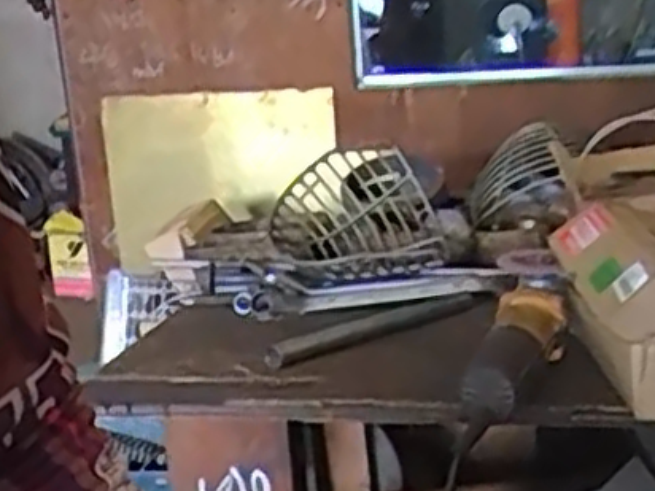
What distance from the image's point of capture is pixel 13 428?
0.319 m

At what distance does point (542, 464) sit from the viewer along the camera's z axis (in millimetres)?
1725

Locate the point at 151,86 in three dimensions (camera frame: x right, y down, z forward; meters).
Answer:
(-0.350, -0.317, 2.045)

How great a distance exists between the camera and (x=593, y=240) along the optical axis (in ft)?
3.320

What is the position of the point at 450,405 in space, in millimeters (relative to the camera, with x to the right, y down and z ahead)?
(106, 138, 884)

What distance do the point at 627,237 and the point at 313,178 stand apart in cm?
51.2

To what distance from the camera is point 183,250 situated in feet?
5.117

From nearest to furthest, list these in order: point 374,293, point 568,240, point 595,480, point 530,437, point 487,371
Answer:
point 487,371 < point 568,240 < point 374,293 < point 595,480 < point 530,437

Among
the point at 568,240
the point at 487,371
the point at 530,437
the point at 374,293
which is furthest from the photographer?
the point at 530,437

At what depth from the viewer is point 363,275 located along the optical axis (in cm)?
127.7

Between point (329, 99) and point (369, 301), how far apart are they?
2.699ft

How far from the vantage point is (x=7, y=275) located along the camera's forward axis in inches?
12.63

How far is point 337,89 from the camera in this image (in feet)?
6.446

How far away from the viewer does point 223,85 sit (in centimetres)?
198.2

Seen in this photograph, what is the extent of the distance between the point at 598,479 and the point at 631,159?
58.8cm

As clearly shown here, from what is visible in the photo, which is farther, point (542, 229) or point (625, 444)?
point (625, 444)

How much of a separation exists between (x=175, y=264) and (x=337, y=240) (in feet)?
0.931

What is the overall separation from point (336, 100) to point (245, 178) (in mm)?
253

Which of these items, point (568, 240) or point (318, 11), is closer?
point (568, 240)

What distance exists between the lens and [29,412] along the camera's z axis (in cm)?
32.4

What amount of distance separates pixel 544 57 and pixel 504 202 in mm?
758

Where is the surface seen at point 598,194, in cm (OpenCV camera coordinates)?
(29.6, -5.6, 111.0)

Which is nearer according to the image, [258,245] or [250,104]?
[258,245]
